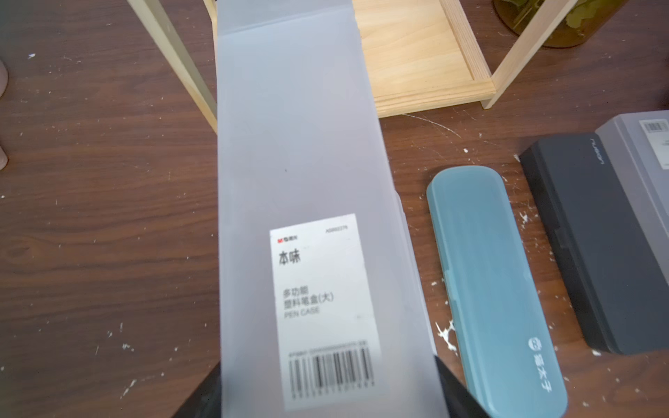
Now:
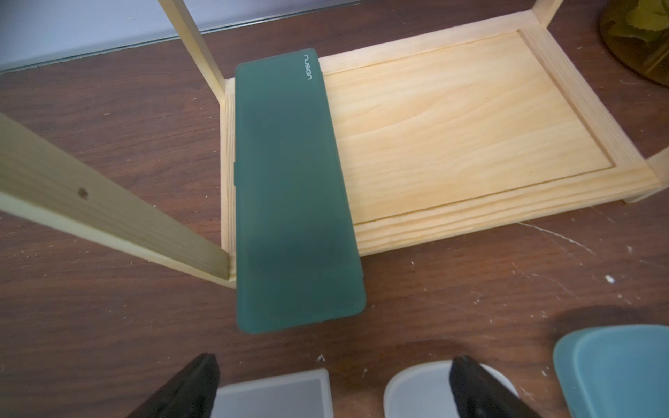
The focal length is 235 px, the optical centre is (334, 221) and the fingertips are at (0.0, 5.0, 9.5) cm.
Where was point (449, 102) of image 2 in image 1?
[382, 33]
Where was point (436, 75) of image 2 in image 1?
[375, 13]
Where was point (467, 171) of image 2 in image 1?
[387, 78]
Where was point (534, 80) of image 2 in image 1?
[438, 23]
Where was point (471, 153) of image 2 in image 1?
[391, 68]
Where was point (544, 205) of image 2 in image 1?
[429, 99]
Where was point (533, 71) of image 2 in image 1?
[438, 17]
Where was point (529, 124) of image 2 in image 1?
[430, 52]
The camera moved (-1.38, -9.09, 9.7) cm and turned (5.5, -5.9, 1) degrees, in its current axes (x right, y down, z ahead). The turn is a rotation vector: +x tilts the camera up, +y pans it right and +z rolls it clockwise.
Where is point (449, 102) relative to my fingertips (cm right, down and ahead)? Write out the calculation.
Match in image 1: (382, 33)
Lens distortion: small
Corrected for the turn = (382, 33) rotated by (-5.5, 5.9, -1) degrees = (401, 62)
Parallax in x = 401 - 449 = -48 px
Pixels from centre = 401 - 334 = 67 px
Depth = (focal length * move right - pixels from centre * move ahead) / parallax = (235 * (-1.38) - 67 * 9.7) / (-48) = (-324.3 - 649.9) / (-48) = -974.2 / (-48) = 20.3 cm
Right of the camera ~ 10.0 cm
Down from the camera ~ -9.7 cm
Offset = (right, down, depth) - fingertips = (10.0, -9.7, 20.3) - (0.0, 5.0, 9.5) = (10.0, -14.7, 10.8) cm
Is that point where the fingertips would close? no
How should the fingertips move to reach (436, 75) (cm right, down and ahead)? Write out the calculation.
Match in image 1: (375, 13)
Lens distortion: small
Corrected for the turn = (375, 13) rotated by (-5.5, 5.9, -1) degrees = (393, 45)
Parallax in x = 393 - 436 = -43 px
Pixels from centre = 393 - 334 = 59 px
Depth = (focal length * move right - pixels from centre * move ahead) / parallax = (235 * (-1.38) - 59 * 9.7) / (-43) = (-324.3 - 572.3) / (-43) = -896.6 / (-43) = 20.9 cm
Right of the camera ~ 9.1 cm
Down from the camera ~ -12.3 cm
Offset = (right, down, depth) - fingertips = (9.1, -12.3, 20.9) - (0.0, 5.0, 9.5) = (9.1, -17.3, 11.4) cm
Is that point where the fingertips would close? no
